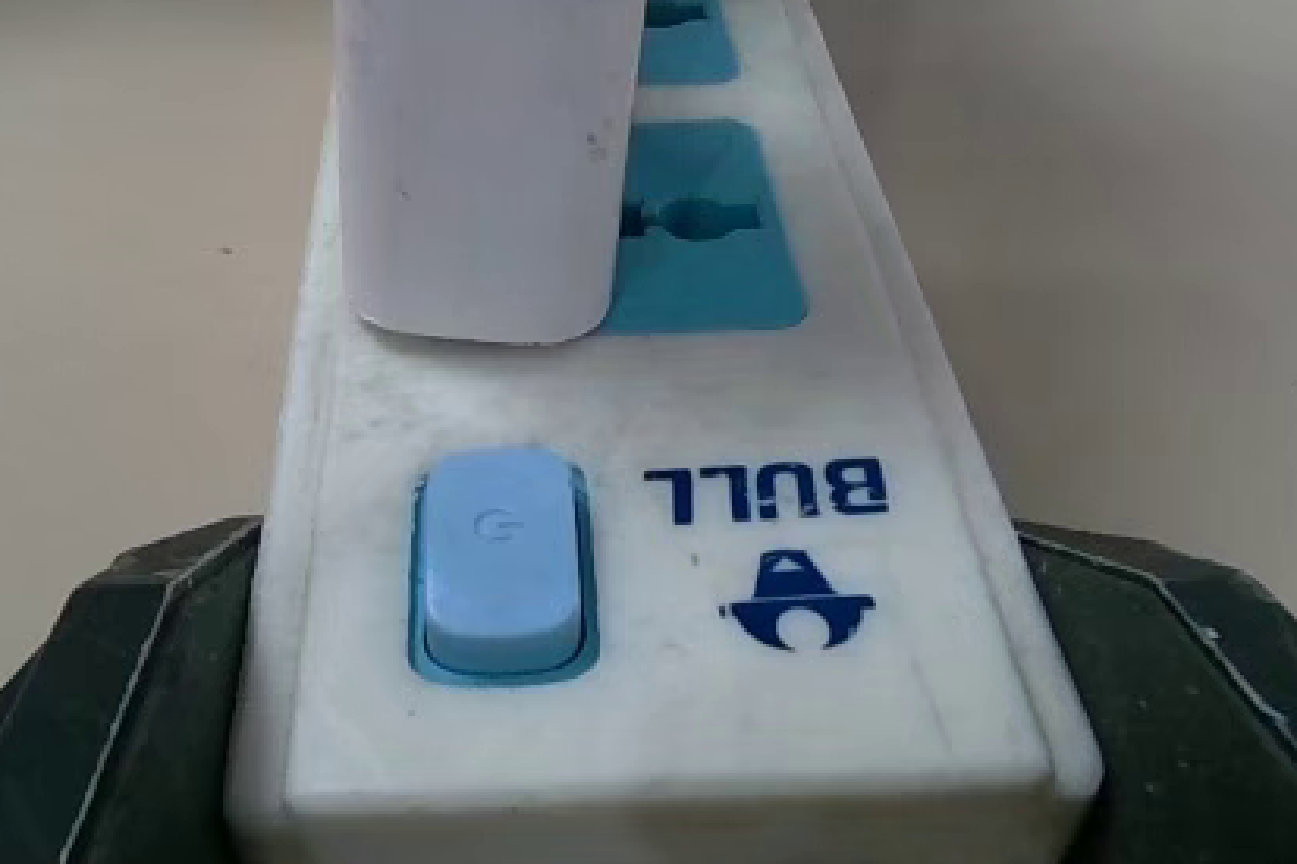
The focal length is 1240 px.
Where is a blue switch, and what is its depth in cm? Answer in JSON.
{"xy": [497, 560], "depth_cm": 8.3}
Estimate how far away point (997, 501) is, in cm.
9.0
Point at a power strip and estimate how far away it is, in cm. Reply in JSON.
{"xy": [648, 752], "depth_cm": 7.6}
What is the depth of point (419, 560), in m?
0.085
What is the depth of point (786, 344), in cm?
10.2
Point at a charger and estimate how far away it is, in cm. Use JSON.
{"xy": [491, 36], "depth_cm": 8.6}
